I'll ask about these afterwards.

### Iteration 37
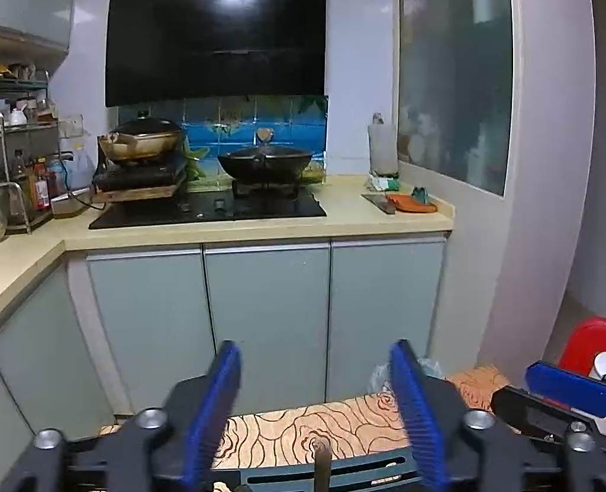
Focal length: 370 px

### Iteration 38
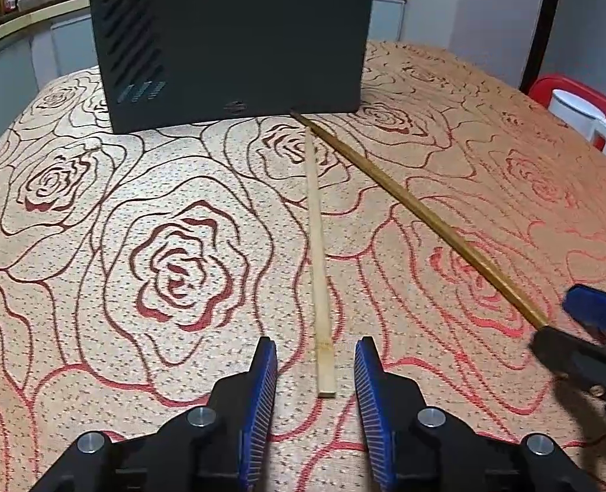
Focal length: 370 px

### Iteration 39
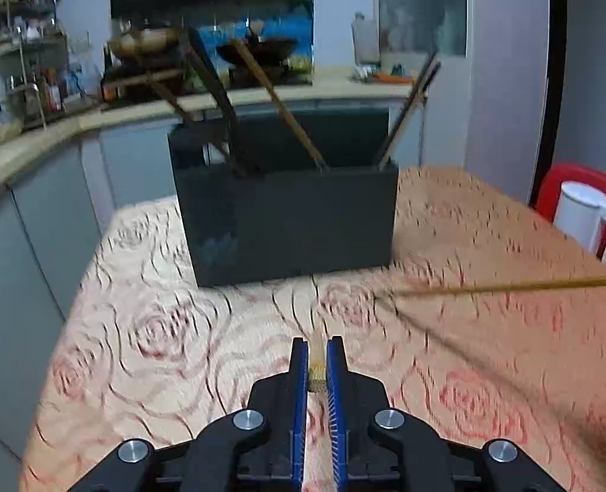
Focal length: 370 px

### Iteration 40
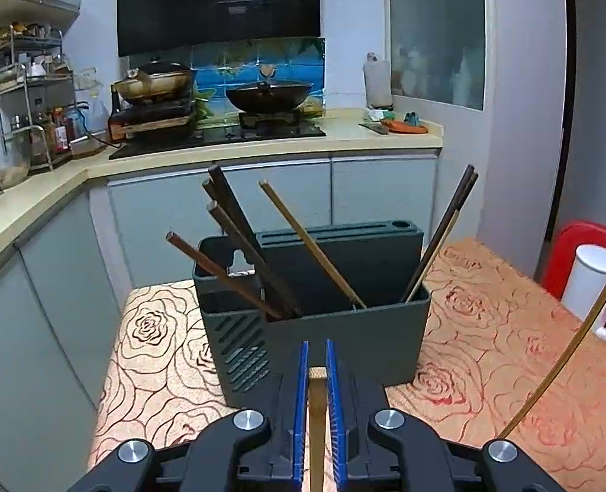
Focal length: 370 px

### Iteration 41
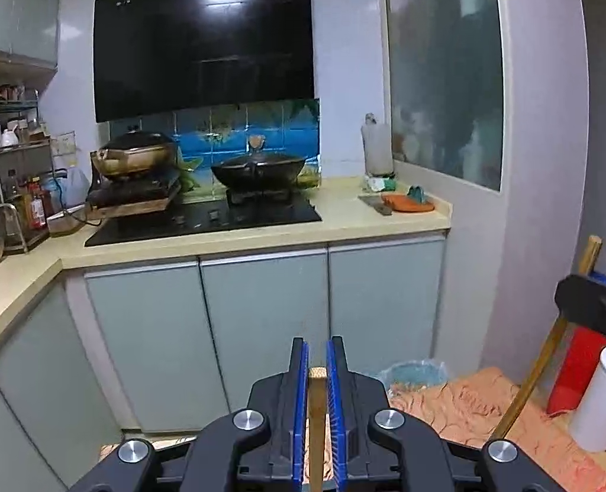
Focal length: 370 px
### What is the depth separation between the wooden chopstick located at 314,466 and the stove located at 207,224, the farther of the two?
Along the viewing axis, the stove located at 207,224 lies beyond the wooden chopstick located at 314,466 by 985 mm.

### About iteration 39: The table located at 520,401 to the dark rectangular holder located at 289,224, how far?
Between the table located at 520,401 and the dark rectangular holder located at 289,224, the distance is 256 mm.

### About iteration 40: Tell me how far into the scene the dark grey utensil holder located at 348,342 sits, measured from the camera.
Looking through the camera, the dark grey utensil holder located at 348,342 is about 328 mm away.

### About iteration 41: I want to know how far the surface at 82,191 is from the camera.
From the lens, the surface at 82,191 is about 1304 mm away.

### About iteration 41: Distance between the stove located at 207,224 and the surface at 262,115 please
From the stove located at 207,224 to the surface at 262,115 it is 568 mm.

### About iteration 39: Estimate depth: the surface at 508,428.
The z-distance from the camera to the surface at 508,428 is 206 mm.

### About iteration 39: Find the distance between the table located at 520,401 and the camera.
By my estimate, the table located at 520,401 is 224 mm from the camera.

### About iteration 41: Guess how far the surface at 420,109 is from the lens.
The distance from the camera to the surface at 420,109 is 1189 mm.

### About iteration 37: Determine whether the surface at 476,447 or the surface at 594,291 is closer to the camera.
In the depth comparison of the surface at 476,447 and the surface at 594,291, the closer one is the surface at 476,447.

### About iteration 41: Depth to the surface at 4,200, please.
The camera sees the surface at 4,200 at a depth of 926 mm.

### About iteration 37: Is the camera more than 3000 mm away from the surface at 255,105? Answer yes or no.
No

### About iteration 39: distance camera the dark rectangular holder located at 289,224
The distance between the lens and the dark rectangular holder located at 289,224 is 345 mm.

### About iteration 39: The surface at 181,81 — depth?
From where the picture was taken, the surface at 181,81 is about 1195 mm away.

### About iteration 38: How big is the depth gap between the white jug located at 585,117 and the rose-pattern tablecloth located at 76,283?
The white jug located at 585,117 is more remote from the camera than the rose-pattern tablecloth located at 76,283 by 388 mm.

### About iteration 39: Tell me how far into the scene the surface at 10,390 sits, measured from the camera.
The depth of the surface at 10,390 is 531 mm.

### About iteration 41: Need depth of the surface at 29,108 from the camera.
The distance between the lens and the surface at 29,108 is 1088 mm.

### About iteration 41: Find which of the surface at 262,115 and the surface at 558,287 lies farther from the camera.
Between the surface at 262,115 and the surface at 558,287, the object deeper in the scene is the surface at 262,115.

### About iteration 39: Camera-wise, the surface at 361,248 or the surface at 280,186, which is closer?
Comparing the surface at 361,248 with the surface at 280,186, the nearer to the camera is the surface at 280,186.

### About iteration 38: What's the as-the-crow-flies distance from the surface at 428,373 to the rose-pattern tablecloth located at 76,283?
As the crow flies, the surface at 428,373 to the rose-pattern tablecloth located at 76,283 is 161 mm.

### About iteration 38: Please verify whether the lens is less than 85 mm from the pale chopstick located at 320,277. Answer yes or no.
No

